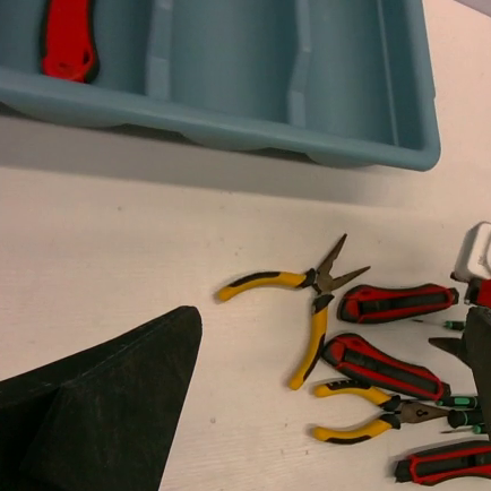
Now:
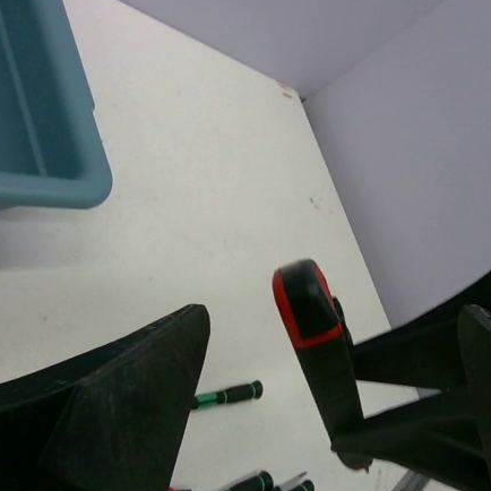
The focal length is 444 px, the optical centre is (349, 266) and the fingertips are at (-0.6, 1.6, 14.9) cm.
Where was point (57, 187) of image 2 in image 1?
[404, 154]
